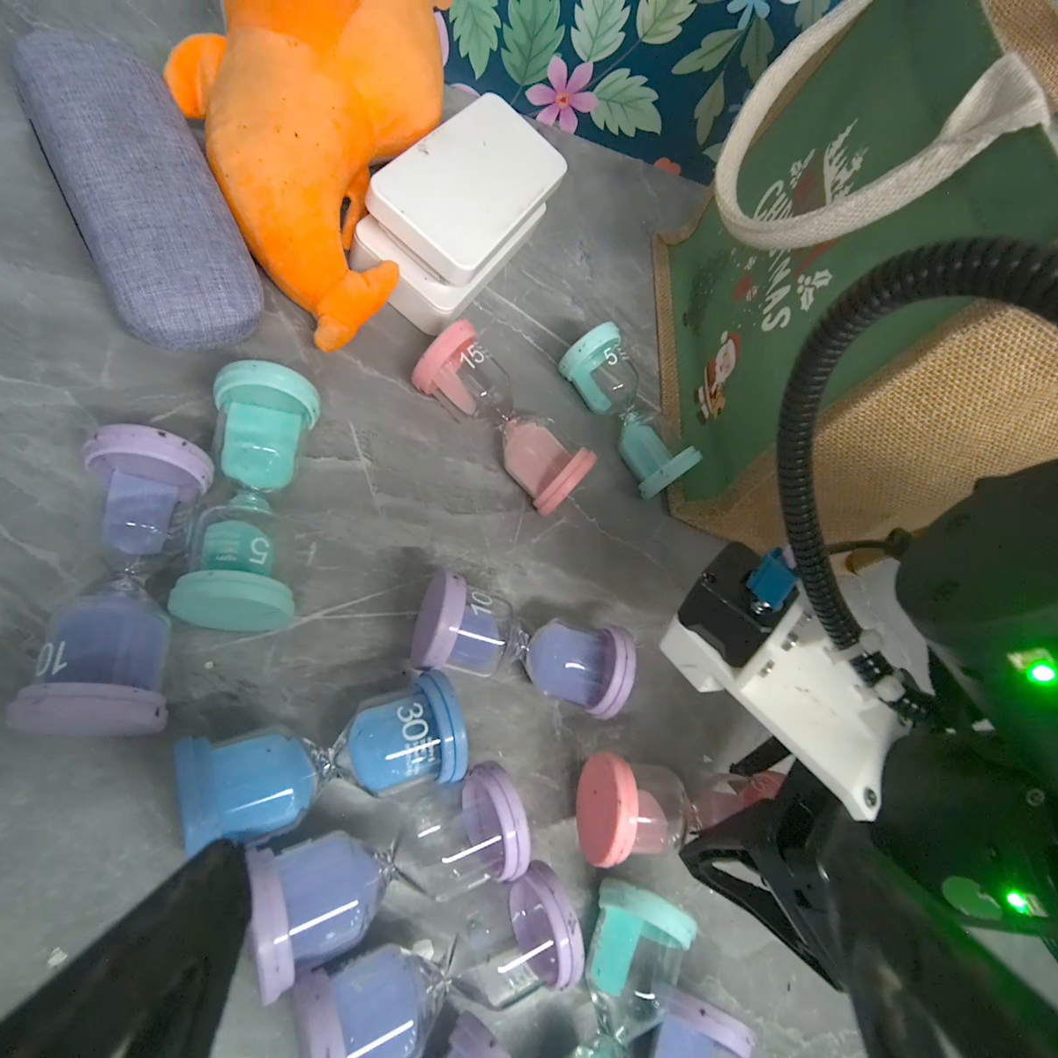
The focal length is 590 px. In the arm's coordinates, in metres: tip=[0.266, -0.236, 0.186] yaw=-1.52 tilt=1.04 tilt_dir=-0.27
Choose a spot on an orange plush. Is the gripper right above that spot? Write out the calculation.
Orange plush: pixel (314, 93)
Spot straight below the gripper: (353, 870)
Offset right in the picture ≈ -0.074 m
Offset up in the picture ≈ 0.310 m
Picture right, in the arm's axes = (cos(yaw), sin(yaw)) = (cos(-1.52), sin(-1.52)) = (0.051, -0.999)
Picture up, in the arm's axes = (-sin(yaw), cos(yaw)) = (0.999, 0.051)
Move = offset right * picture right + offset up * picture up = -0.074 * (0.051, -0.999) + 0.310 * (0.999, 0.051) = (0.306, 0.090) m
Goal = tip + move = (0.266, -0.236) + (0.306, 0.090) = (0.572, -0.146) m
Length of the move = sqrt(0.306^2 + 0.090^2) = 0.319 m
Lined up (within 0.02 m)? 0.319 >= 0.02, so no
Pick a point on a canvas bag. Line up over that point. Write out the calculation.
Canvas bag: pixel (942, 119)
Spot straight below the gripper: (353, 870)
Offset right in the picture ≈ 0.172 m
Offset up in the picture ≈ 0.268 m
Picture right, in the arm's axes = (cos(yaw), sin(yaw)) = (cos(-1.52), sin(-1.52)) = (0.051, -0.999)
Picture up, in the arm's axes = (-sin(yaw), cos(yaw)) = (0.999, 0.051)
Move = offset right * picture right + offset up * picture up = 0.172 * (0.051, -0.999) + 0.268 * (0.999, 0.051) = (0.277, -0.158) m
Goal = tip + move = (0.266, -0.236) + (0.277, -0.158) = (0.543, -0.394) m
Length of the move = sqrt(0.277^2 + (-0.158)^2) = 0.319 m
Lined up to begin with (within 0.02 m)? 0.319 >= 0.02, so no
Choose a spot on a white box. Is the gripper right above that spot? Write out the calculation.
White box: pixel (455, 196)
Spot straight below the gripper: (353, 870)
Offset right in the picture ≈ 0.002 m
Offset up in the picture ≈ 0.304 m
Picture right, in the arm's axes = (cos(yaw), sin(yaw)) = (cos(-1.52), sin(-1.52)) = (0.051, -0.999)
Picture up, in the arm's axes = (-sin(yaw), cos(yaw)) = (0.999, 0.051)
Move = offset right * picture right + offset up * picture up = 0.002 * (0.051, -0.999) + 0.304 * (0.999, 0.051) = (0.304, 0.014) m
Goal = tip + move = (0.266, -0.236) + (0.304, 0.014) = (0.570, -0.222) m
Length of the move = sqrt(0.304^2 + 0.014^2) = 0.304 m
Lined up (within 0.02 m)? 0.304 >= 0.02, so no
